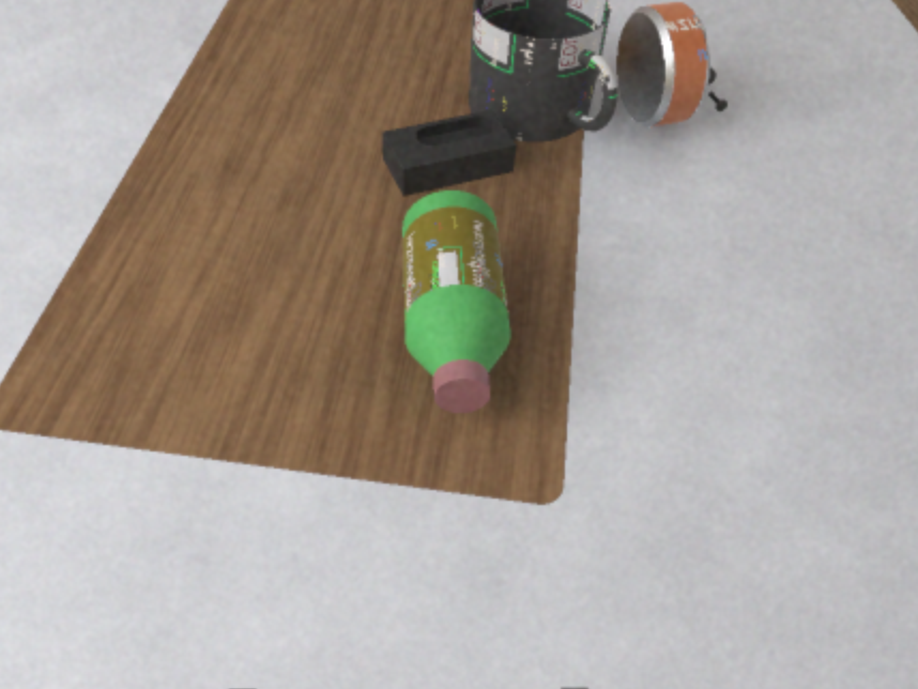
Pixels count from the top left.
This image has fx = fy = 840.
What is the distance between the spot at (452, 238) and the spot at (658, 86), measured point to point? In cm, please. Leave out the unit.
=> 24
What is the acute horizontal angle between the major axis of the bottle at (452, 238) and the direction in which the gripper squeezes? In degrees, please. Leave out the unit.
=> 88
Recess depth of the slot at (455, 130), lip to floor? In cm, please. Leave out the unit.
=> 1
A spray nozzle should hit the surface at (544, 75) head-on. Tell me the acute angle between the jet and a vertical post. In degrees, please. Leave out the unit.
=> 89
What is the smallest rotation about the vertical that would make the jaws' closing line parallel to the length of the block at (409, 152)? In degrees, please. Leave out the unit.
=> 20
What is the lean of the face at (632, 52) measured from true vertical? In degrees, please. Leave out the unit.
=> 0
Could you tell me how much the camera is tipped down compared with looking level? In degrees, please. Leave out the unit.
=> 49
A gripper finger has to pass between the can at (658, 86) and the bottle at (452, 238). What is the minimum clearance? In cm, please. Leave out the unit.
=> 18
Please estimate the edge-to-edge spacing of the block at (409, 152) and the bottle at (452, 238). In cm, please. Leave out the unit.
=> 7
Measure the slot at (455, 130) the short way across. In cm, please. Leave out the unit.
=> 2
